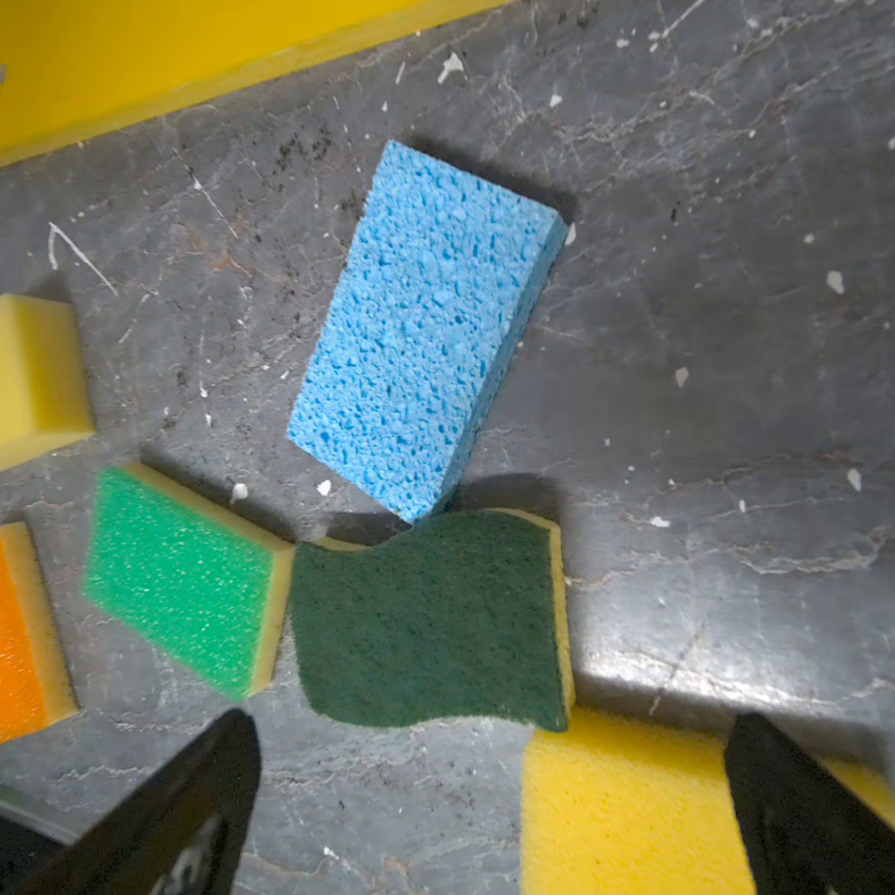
I need the image direction: is the blue sponge at pixel <454, 244> up or down from the bright green sponge at pixel <186, 573> in this shot?
up

If you use the blue sponge at pixel <454, 244> as a reference, is the bright green sponge at pixel <186, 573> on the left or the right in the photo?
left

